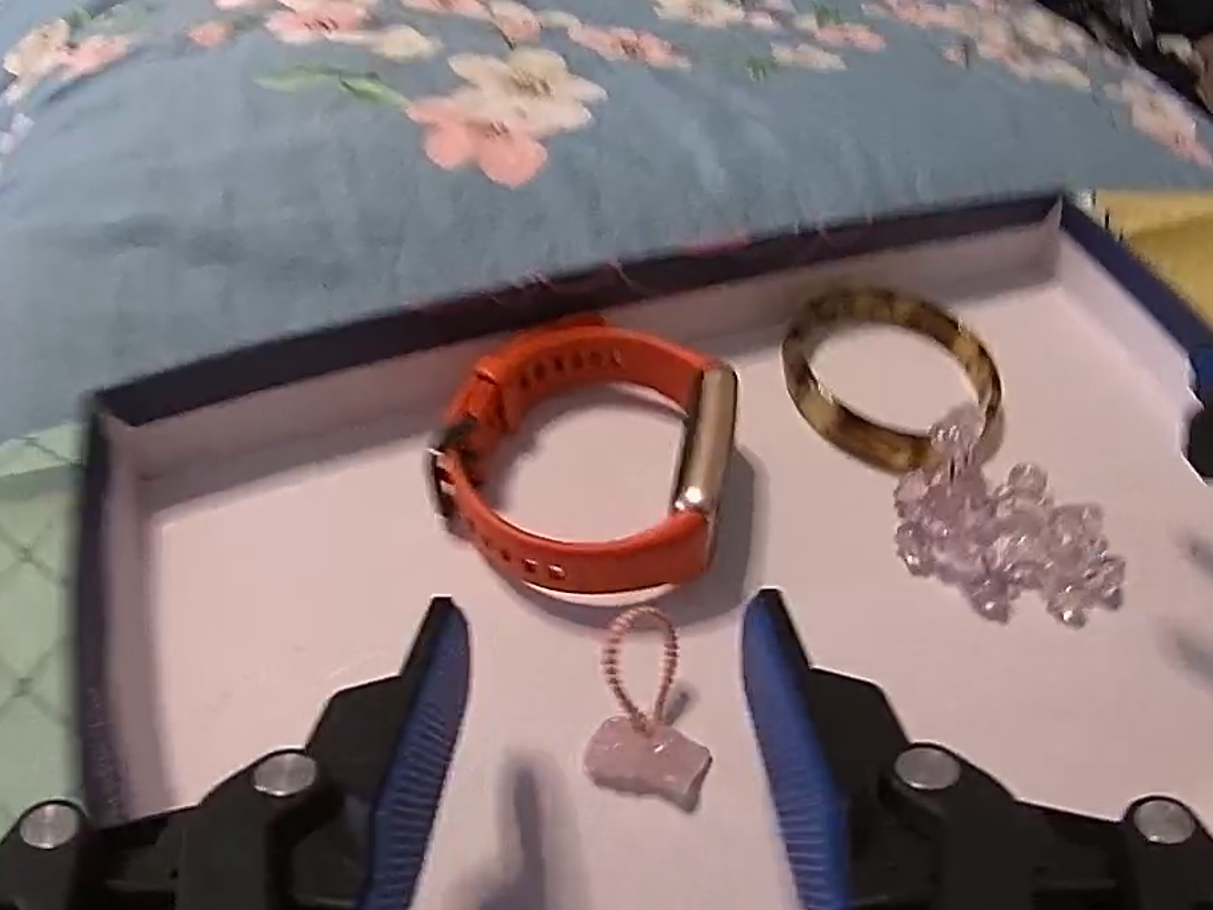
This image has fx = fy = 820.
is the orange watch thinner than 4.6 in across
Answer: Yes
Which one is more in the foreground, the pink charm at pixel column 635, row 754 or the orange watch?
Answer: pink charm
